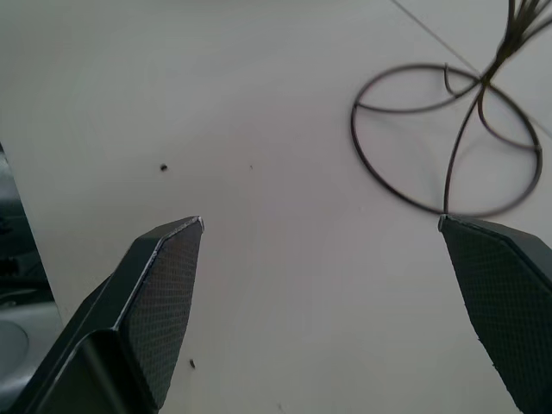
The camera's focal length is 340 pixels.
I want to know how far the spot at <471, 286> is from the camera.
87 millimeters
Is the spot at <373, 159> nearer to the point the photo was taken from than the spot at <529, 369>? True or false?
false
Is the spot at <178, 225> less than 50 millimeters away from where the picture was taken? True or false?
false
